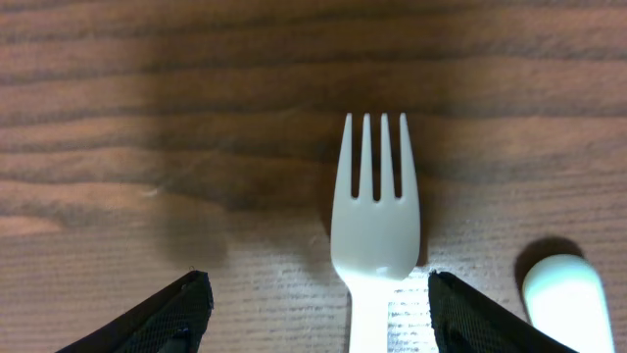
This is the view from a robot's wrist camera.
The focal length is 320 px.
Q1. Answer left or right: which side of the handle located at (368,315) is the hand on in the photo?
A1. Left

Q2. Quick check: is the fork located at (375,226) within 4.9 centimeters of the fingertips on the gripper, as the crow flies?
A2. Yes

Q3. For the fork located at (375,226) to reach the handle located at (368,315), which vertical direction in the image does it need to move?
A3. Down

